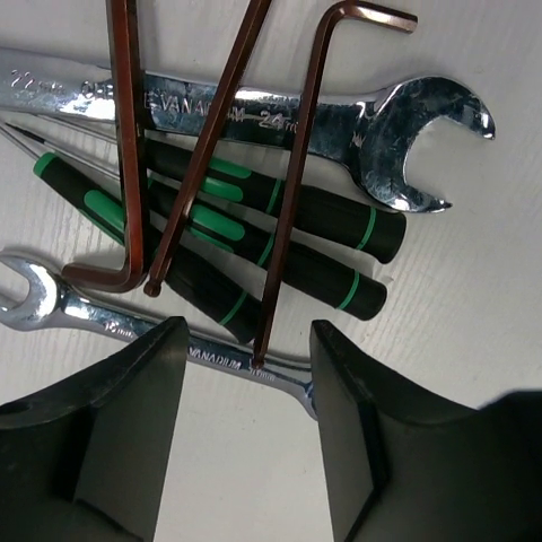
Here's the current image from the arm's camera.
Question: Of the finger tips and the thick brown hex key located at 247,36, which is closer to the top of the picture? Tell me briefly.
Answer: The thick brown hex key located at 247,36 is closer to the top edge than the finger tips.

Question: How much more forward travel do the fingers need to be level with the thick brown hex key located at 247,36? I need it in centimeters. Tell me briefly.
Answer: Around 6.1 cm to go.

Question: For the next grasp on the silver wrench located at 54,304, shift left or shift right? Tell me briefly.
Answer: Left, no doubt.

